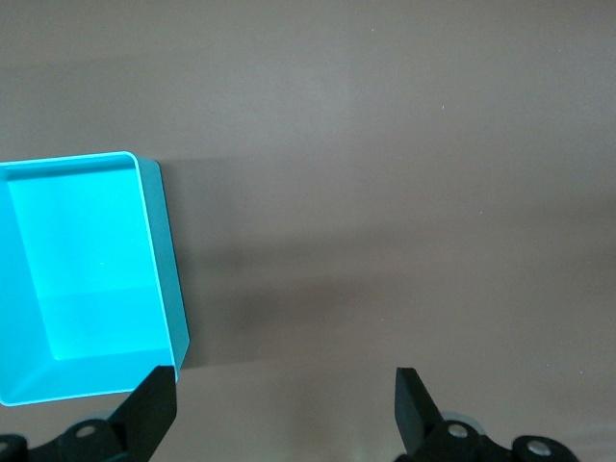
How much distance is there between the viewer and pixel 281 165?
558 mm

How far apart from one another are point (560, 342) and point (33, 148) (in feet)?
2.962

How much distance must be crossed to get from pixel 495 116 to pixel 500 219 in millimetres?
160

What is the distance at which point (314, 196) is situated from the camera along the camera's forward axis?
570 mm

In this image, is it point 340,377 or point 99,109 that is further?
point 340,377

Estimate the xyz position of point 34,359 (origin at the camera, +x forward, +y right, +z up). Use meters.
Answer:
(0.560, -0.420, -0.189)

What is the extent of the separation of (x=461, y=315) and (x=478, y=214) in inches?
6.80

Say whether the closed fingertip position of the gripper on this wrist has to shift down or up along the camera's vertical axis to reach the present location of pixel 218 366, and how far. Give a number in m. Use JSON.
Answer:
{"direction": "down", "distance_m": 0.157}

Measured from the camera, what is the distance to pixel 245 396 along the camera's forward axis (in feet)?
2.090

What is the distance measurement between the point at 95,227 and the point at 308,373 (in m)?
0.413

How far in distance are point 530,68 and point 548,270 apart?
1.057ft

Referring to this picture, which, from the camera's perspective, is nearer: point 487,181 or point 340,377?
point 487,181

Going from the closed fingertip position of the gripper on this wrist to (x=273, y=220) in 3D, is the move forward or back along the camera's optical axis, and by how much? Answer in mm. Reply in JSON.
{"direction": "forward", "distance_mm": 411}

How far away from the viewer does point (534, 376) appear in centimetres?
66.1

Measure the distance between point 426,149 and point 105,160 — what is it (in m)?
0.450

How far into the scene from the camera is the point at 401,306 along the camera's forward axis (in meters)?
0.617

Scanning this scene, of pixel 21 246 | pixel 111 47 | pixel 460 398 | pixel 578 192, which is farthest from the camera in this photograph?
pixel 460 398

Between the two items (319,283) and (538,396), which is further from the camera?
(538,396)

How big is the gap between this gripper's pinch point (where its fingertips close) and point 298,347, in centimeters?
47.6

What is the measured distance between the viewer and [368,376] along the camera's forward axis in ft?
2.107

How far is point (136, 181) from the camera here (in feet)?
1.805

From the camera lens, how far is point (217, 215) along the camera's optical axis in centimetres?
56.8

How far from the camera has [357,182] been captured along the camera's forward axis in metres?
0.569

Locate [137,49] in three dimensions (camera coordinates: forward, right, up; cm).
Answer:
(51.3, -24.1, 25.8)

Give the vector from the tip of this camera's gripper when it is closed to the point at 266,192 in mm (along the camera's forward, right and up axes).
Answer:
(401, -57, 127)

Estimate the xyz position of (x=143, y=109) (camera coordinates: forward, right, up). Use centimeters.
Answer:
(53.0, -23.9, 18.0)

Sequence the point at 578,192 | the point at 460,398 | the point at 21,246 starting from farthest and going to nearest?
the point at 460,398, the point at 578,192, the point at 21,246
